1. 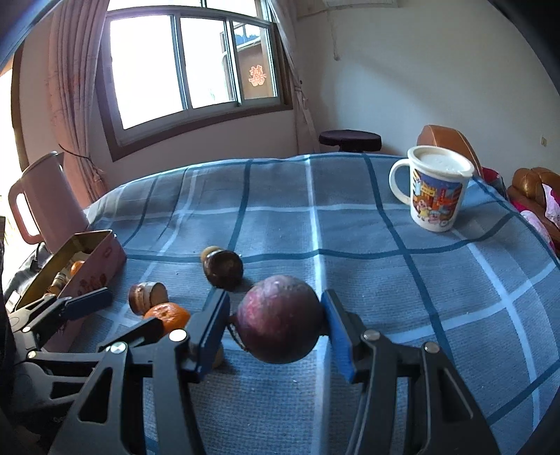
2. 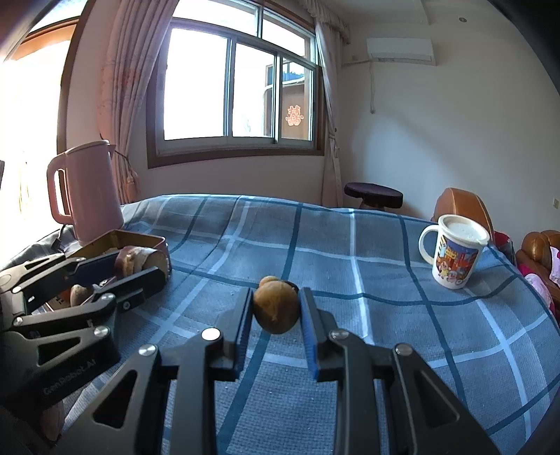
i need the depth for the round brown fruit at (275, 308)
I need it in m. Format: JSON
{"value_m": 0.104}

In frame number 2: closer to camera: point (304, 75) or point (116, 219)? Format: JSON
{"value": "point (116, 219)"}

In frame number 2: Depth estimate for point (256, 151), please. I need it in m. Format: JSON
{"value_m": 1.606}

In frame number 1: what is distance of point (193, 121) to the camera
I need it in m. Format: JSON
{"value_m": 1.243}

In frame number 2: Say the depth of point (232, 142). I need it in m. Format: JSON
{"value_m": 1.484}

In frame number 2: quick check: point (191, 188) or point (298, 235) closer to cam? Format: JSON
{"value": "point (298, 235)"}

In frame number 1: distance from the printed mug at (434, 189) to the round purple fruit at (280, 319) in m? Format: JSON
{"value_m": 0.240}

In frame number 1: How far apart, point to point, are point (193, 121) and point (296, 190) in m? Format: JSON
{"value_m": 1.314}

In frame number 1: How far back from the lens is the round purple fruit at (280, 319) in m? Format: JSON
{"value_m": 0.093}

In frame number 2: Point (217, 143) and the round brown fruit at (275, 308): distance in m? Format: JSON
{"value_m": 1.538}

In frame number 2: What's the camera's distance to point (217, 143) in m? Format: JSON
{"value_m": 1.395}

